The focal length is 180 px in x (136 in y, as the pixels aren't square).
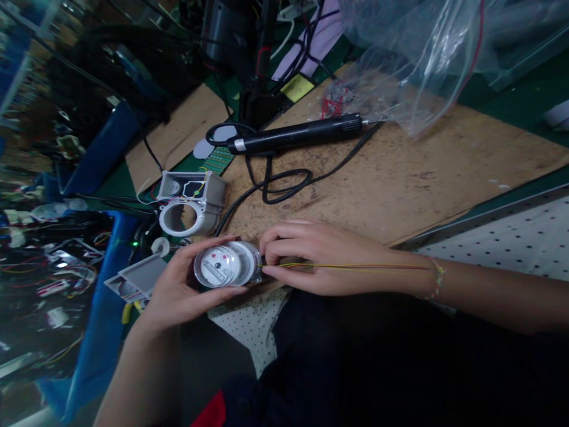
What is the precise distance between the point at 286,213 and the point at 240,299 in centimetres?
18.8

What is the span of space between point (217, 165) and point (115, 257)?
0.367 metres

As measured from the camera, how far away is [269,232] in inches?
8.04

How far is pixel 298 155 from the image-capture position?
29.2 centimetres

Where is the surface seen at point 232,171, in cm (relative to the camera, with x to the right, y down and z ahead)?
(-10.0, -10.6, 34.9)

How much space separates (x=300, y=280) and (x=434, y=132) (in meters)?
0.263

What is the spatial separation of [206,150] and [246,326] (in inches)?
23.61

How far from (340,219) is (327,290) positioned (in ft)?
0.382

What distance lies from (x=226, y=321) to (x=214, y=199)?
0.496 m

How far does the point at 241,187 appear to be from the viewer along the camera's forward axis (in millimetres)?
331

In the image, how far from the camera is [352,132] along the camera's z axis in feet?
0.796

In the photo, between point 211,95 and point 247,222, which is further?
point 211,95

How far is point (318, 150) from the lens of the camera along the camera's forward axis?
28.0cm

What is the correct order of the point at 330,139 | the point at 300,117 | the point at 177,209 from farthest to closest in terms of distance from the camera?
the point at 177,209
the point at 300,117
the point at 330,139

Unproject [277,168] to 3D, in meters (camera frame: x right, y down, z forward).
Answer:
(-0.012, -0.098, 0.304)

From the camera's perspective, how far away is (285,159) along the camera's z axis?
30.0cm

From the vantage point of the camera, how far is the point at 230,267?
20.8cm

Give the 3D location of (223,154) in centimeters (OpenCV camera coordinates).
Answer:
(-12.5, -15.9, 37.6)

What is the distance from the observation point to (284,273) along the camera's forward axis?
7.54 inches

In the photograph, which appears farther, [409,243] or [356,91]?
[409,243]

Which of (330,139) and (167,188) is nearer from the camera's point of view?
(330,139)

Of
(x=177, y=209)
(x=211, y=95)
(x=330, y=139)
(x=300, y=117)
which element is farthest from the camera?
(x=211, y=95)

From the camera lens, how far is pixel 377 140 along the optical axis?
0.811ft
